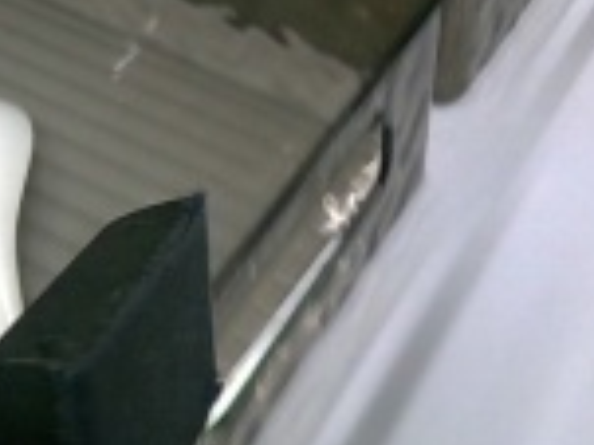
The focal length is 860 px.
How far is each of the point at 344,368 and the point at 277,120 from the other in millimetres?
93

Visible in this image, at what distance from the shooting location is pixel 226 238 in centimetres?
26.3

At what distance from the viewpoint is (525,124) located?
0.280m

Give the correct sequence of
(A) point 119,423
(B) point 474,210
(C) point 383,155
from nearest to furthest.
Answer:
(A) point 119,423 → (C) point 383,155 → (B) point 474,210

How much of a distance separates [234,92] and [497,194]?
0.097m

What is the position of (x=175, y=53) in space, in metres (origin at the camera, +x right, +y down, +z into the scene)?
(-0.042, -0.060, 0.310)

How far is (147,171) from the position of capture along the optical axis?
28.2 cm

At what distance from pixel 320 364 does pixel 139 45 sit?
0.142 m

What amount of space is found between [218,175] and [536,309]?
0.108 meters

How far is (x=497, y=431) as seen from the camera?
221mm

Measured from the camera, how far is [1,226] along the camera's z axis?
0.854 ft

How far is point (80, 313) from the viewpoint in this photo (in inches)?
3.06

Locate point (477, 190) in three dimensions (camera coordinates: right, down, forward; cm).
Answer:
(5.8, -1.0, 26.6)

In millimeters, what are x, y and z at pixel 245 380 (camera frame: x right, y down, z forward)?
(-11, 37, 204)

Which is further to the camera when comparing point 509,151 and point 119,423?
point 509,151

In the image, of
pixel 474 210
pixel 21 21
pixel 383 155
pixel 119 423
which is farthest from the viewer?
pixel 21 21

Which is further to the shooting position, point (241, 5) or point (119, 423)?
point (241, 5)

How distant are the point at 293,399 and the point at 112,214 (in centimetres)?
8.5

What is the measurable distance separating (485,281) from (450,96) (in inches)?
2.74

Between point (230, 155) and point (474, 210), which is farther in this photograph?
point (230, 155)

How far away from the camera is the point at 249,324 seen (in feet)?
0.633

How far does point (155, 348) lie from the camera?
84mm

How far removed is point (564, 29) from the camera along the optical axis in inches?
12.02
